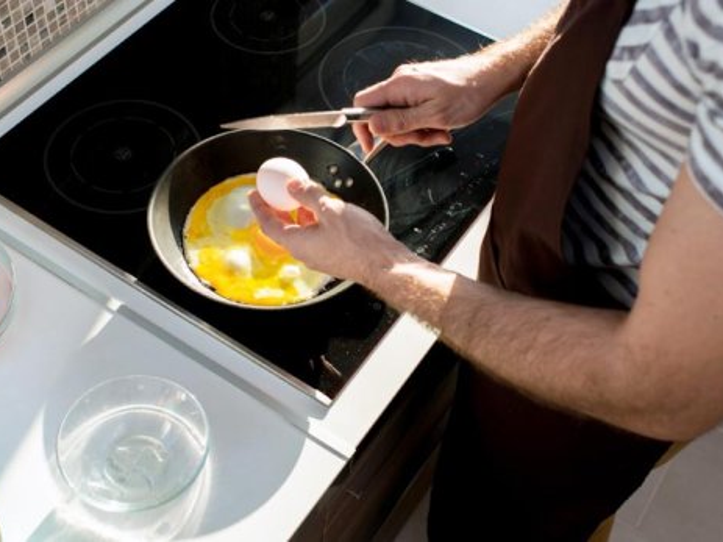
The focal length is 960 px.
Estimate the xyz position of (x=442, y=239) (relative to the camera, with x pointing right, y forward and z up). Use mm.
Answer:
(97, 1153, 37)

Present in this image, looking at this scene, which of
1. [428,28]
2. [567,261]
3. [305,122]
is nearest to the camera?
[567,261]

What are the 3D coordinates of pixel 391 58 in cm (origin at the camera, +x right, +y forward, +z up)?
(4, 137, 30)

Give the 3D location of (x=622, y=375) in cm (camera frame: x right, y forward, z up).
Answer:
(21, 77, -8)

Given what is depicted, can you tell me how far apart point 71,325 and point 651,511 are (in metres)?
1.23

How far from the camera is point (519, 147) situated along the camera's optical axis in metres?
0.94

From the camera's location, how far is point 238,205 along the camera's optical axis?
1.17 meters

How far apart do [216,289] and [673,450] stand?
638mm

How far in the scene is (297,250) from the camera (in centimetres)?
100

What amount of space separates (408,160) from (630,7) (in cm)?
47

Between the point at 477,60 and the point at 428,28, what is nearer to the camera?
the point at 477,60

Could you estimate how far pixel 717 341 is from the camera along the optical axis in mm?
684

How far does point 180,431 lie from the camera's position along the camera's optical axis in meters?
0.98

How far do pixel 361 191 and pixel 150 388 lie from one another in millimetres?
360

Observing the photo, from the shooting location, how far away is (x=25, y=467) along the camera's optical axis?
36.8 inches

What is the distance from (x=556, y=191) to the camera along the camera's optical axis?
2.94 feet

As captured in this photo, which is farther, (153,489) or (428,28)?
(428,28)

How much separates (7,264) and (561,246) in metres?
0.59

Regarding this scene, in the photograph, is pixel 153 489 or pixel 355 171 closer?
pixel 153 489

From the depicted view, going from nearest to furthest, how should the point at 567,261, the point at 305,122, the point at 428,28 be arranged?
the point at 567,261 < the point at 305,122 < the point at 428,28

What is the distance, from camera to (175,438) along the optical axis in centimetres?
98

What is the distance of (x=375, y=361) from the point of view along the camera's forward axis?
3.42ft

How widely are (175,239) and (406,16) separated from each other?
1.75ft
